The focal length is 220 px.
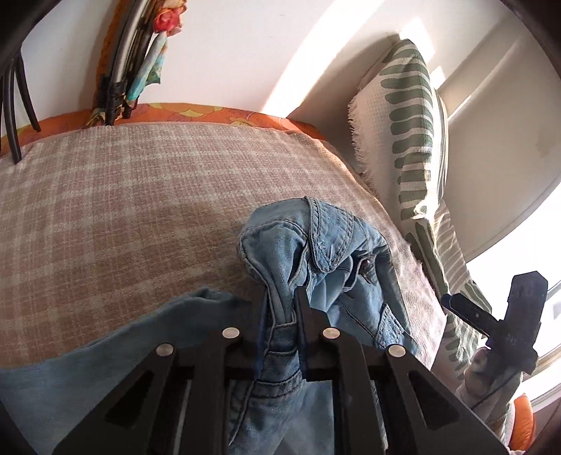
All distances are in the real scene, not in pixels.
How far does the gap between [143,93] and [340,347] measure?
47.1 centimetres

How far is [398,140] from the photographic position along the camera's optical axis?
458mm

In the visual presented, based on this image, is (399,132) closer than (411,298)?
No

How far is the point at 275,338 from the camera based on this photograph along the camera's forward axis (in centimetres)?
10.0

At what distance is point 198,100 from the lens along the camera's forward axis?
0.37 metres

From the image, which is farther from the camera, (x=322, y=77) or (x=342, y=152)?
(x=342, y=152)

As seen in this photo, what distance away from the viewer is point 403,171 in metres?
0.46

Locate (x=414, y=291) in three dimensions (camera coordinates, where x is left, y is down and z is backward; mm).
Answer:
(-248, 102, -332)

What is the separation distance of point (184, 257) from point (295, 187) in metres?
0.22

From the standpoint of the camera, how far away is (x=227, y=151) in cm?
32.0

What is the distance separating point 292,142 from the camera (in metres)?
0.43

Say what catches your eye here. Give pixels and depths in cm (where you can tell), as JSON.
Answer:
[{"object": "orange sheet", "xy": [217, 114], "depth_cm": 38.4}, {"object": "green-striped pillow", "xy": [410, 116], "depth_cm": 41.0}, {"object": "jeans", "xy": [326, 259]}, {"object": "checked blanket", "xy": [123, 196], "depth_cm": 19.4}]

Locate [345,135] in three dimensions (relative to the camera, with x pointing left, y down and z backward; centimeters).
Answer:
(-20.1, -31.0, -59.0)

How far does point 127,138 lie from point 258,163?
215mm

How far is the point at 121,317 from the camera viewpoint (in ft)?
0.46

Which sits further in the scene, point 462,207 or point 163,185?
point 462,207

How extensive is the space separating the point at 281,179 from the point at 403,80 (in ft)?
1.50

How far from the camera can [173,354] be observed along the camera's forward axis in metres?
0.06
